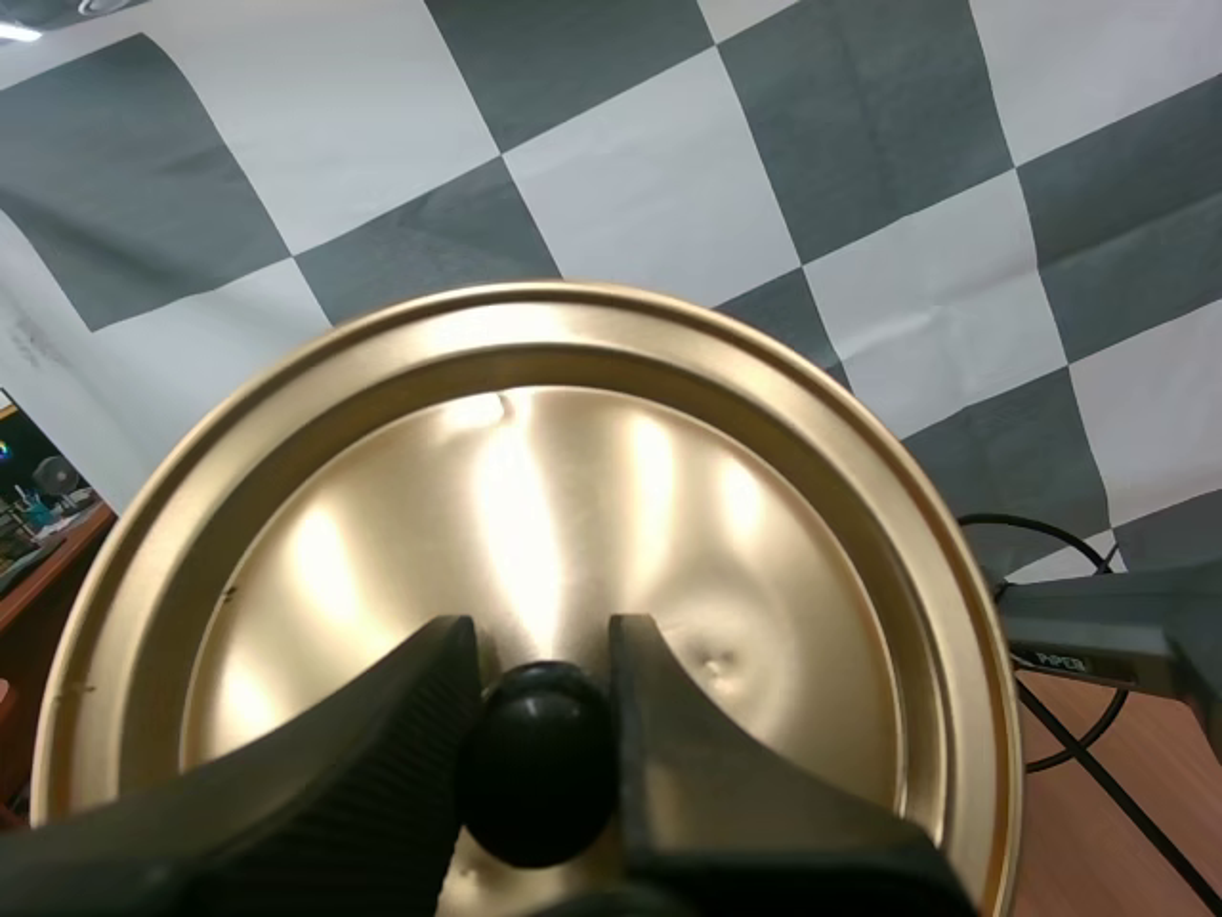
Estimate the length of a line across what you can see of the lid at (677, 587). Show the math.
Physical span: about 16.1 cm
Opposite edges: (115, 533), (993, 618)
Span in pixels = sqrt((993 - 115)^2 + (618 - 533)^2) = 882 px
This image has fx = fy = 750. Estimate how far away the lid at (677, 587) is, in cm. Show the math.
Distance from the camera = focal length * physical span / span in pixels = 750 * 16.1 / 882 = 13.7 cm
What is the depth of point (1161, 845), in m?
0.481
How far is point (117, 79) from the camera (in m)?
0.467
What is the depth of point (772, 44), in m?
0.483
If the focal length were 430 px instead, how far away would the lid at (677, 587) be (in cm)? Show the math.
Distance from the camera = focal length * physical span / span in pixels = 430 * 16.1 / 882 = 7.8 cm
